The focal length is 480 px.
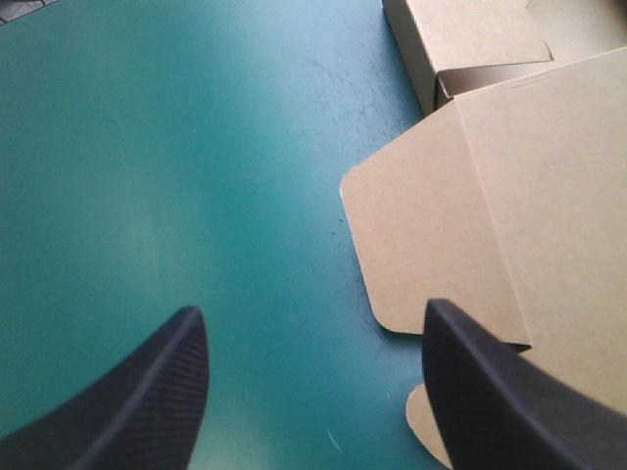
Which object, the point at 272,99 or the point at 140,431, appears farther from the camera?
the point at 272,99

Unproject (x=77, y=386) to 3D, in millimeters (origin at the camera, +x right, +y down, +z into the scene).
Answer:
(-204, 155, 432)

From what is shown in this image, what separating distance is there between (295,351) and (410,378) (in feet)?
0.309

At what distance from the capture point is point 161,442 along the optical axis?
8.8cm

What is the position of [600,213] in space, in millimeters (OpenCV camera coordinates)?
(178, 2, 300)

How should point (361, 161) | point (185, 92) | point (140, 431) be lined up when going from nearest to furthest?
point (140, 431), point (361, 161), point (185, 92)

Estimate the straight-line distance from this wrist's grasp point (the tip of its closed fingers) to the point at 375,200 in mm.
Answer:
253

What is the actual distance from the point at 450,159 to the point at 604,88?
0.359 feet

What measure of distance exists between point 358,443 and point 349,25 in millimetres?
397

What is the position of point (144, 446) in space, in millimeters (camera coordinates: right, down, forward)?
(-27, 39, 80)

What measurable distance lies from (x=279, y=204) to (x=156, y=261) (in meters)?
0.129

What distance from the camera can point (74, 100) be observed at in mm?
562

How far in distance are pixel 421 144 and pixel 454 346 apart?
0.264 m

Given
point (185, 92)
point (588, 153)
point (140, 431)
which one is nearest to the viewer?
point (140, 431)

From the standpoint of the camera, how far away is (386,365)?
1.245 ft

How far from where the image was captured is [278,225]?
0.446 m

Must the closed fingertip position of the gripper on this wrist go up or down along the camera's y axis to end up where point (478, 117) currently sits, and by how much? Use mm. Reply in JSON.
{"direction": "up", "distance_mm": 95}

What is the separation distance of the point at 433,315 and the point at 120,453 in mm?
68

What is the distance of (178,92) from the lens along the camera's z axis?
0.532 m

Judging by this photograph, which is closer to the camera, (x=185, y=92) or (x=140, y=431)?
(x=140, y=431)

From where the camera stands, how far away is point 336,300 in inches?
16.06

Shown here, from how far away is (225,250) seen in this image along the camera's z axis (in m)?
0.449

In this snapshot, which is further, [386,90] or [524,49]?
[386,90]

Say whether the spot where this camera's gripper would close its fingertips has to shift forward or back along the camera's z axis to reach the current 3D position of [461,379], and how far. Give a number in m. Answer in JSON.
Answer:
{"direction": "back", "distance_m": 0.026}

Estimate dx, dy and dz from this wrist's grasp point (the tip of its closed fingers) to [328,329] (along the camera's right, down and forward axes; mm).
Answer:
(14, 67, 280)

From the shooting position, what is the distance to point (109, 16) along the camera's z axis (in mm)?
602

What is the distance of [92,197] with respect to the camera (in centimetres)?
50.5
